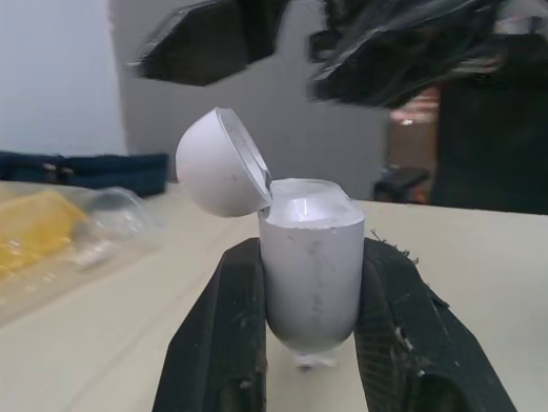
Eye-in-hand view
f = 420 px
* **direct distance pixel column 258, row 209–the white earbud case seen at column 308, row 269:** 1.5 centimeters
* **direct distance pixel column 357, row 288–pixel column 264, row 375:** 2.8 centimeters
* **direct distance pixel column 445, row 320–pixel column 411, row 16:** 7.3 centimeters
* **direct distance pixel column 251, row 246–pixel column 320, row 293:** 1.9 centimeters
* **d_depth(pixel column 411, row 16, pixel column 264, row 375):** 3.8 centimeters
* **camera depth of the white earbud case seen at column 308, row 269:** 7.5 centimeters
